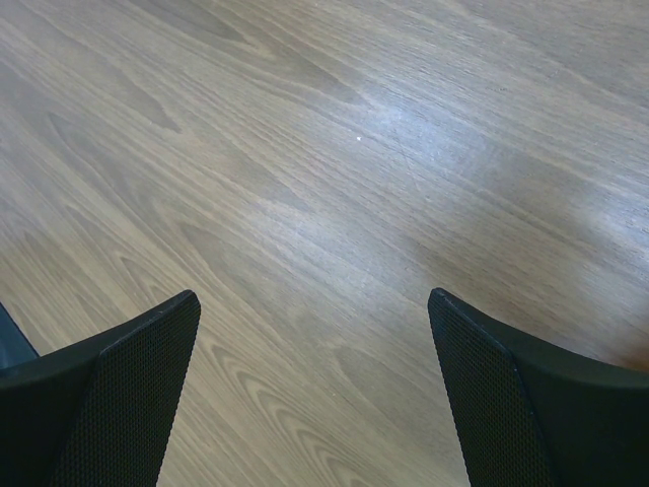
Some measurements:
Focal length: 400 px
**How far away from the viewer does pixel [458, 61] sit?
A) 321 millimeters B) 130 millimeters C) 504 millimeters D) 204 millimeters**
D

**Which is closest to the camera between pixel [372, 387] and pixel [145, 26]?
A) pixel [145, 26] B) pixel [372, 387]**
B

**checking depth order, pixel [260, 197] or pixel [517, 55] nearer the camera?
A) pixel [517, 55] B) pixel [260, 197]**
A

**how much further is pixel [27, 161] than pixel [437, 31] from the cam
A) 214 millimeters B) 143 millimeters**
A

